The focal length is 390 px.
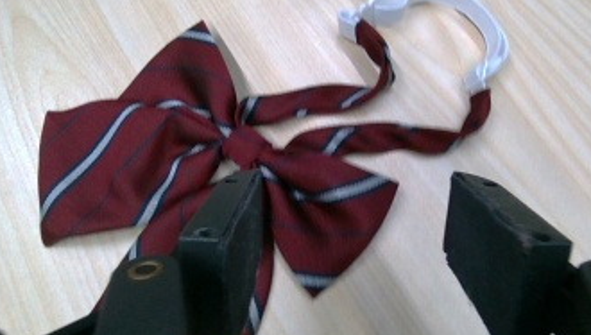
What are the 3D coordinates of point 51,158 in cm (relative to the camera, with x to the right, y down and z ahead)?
(-10.4, -0.4, 17.0)

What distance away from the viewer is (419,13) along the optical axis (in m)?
0.195

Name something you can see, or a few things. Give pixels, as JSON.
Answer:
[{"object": "striped maroon bow tie", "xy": [206, 160]}]

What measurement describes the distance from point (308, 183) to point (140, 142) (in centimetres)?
7.3

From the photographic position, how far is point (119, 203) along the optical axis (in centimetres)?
16.1

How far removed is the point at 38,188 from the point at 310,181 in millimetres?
114

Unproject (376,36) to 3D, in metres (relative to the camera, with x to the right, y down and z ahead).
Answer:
(0.038, -0.061, 0.180)

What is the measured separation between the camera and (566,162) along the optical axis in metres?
0.171

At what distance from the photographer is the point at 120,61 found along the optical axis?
0.192 metres

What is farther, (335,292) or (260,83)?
(260,83)

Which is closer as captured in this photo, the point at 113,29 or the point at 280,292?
the point at 280,292

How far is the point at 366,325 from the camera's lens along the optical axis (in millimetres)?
156

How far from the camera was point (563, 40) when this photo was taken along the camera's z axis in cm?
18.8

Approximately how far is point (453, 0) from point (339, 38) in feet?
0.202

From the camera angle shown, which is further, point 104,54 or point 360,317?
point 104,54

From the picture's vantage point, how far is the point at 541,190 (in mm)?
168

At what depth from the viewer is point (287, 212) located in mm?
159

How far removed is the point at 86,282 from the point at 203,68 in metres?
0.102
